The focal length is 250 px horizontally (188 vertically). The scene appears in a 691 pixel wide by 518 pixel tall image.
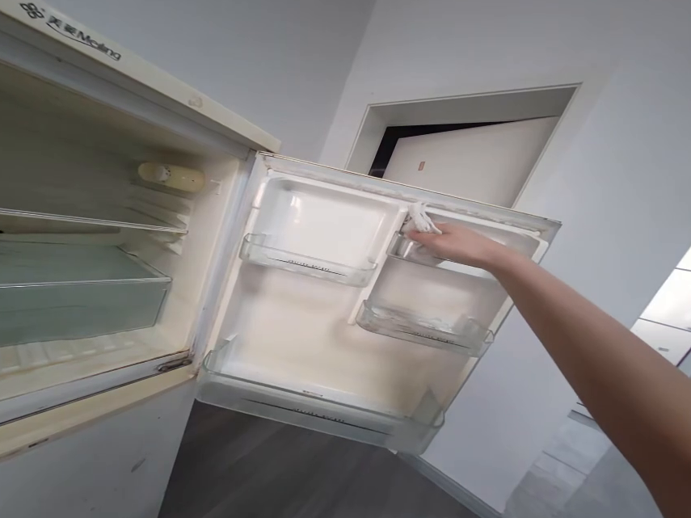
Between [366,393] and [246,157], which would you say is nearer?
[246,157]

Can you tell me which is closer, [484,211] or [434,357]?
[484,211]

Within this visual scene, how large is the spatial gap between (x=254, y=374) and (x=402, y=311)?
336mm

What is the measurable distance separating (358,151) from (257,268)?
121.7 centimetres

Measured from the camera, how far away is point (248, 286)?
45.6 centimetres

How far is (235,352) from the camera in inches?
18.97

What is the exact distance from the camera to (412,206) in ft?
1.086

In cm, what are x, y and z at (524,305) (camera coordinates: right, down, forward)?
(16.8, 5.9, 24.6)

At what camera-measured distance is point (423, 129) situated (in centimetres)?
149.4

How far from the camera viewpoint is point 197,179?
18.85 inches

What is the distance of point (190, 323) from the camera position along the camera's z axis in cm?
52.1

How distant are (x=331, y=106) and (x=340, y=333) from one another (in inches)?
60.28

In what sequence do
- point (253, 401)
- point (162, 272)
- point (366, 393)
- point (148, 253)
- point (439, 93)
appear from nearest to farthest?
point (253, 401)
point (366, 393)
point (162, 272)
point (148, 253)
point (439, 93)

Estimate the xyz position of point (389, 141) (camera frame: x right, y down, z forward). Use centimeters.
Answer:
(25.1, -91.7, 150.1)

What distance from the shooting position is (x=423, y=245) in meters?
0.328

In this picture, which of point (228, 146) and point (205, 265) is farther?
point (205, 265)

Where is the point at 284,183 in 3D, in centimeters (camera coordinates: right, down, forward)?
(-9.7, -15.8, 39.4)

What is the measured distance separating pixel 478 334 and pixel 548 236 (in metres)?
0.230

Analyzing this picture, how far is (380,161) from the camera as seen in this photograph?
60.67 inches

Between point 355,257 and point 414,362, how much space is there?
0.298 meters

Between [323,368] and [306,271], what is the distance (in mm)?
274

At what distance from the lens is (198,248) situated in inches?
19.73

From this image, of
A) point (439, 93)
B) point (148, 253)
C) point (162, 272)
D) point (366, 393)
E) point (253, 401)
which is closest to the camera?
point (253, 401)
